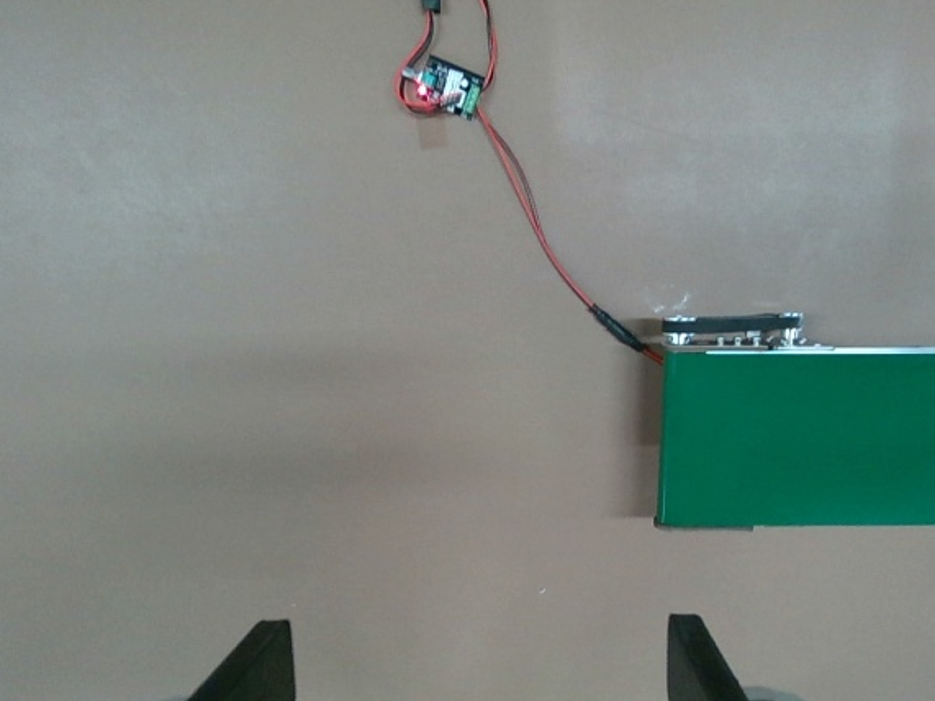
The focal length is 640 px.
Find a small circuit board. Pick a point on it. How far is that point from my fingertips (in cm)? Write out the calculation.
Where the fingertips would meet: pixel (484, 632), depth ≈ 16.4 cm
Small circuit board: pixel (451, 85), depth ≈ 51.1 cm
Ahead = object depth - fingertip depth = 51.1 - 16.4 = 34.7 cm
Right of the fingertips ≈ -4.9 cm
Down from the fingertips ≈ -31.0 cm
Straight-line distance = sqrt(ahead^2 + right^2 + down^2) = sqrt(34.7^2 + (-4.9)^2 + (-31.0)^2) = 46.8 cm
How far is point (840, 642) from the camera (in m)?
0.636
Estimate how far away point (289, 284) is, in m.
0.559
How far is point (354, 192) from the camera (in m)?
0.540
